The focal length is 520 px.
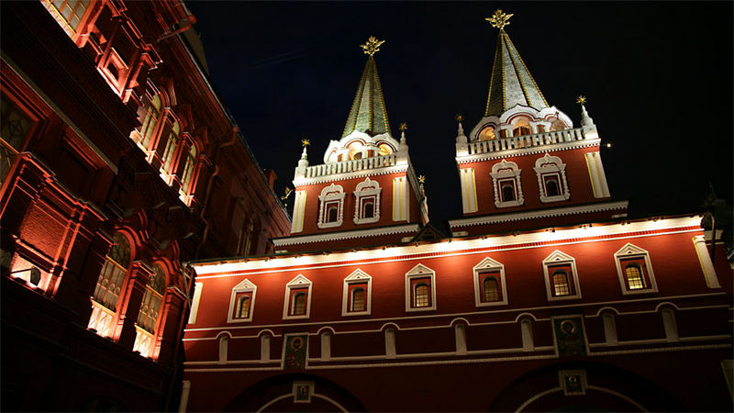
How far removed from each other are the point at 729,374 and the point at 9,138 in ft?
69.6

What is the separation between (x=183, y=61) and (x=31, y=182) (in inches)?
433

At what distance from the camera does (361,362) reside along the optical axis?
1756 centimetres

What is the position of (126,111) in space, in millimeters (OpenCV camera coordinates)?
(-8853, -3491, 19062)

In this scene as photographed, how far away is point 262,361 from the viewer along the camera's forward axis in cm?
1830

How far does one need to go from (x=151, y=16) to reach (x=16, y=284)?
1271 centimetres

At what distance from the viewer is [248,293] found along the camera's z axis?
19922 mm

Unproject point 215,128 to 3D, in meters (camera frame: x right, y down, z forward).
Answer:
(-7.97, -4.07, 27.20)

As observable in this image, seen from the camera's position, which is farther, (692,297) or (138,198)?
(138,198)

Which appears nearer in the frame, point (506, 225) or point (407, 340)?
point (407, 340)

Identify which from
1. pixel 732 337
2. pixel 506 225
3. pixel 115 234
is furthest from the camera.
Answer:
pixel 506 225

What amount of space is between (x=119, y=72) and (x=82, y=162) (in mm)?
4422

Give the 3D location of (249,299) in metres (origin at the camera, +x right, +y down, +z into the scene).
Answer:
(-4.51, 3.56, 19.83)

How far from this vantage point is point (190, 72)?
24562mm

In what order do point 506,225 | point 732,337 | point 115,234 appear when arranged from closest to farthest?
1. point 732,337
2. point 115,234
3. point 506,225

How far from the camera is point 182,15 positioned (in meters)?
23.2

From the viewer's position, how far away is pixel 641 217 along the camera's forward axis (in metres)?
17.2

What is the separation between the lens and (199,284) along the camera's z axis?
20.5 m

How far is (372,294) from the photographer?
1875 centimetres

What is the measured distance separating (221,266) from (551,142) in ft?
55.5

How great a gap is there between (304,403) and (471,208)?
40.3ft

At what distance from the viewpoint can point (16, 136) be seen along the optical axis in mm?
14641

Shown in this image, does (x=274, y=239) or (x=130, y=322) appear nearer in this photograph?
(x=130, y=322)
